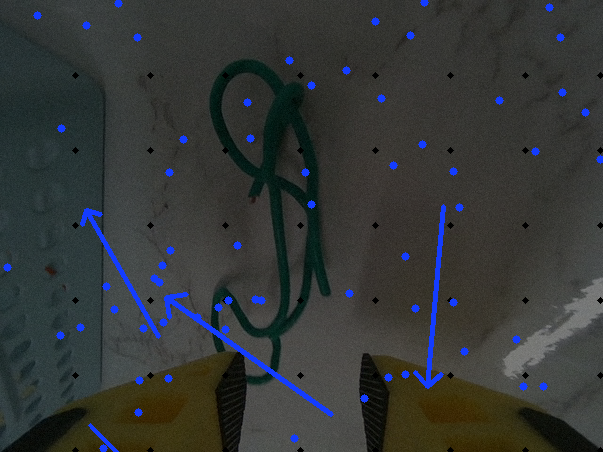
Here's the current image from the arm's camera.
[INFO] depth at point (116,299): 16.0 cm
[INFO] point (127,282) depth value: 15.0 cm
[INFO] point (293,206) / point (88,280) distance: 9.8 cm
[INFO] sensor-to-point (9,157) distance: 8.5 cm
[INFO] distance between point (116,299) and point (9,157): 9.0 cm
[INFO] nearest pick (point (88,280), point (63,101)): Point (63,101)
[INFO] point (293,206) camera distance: 9.6 cm
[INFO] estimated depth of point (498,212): 7.5 cm
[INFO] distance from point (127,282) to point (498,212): 13.6 cm
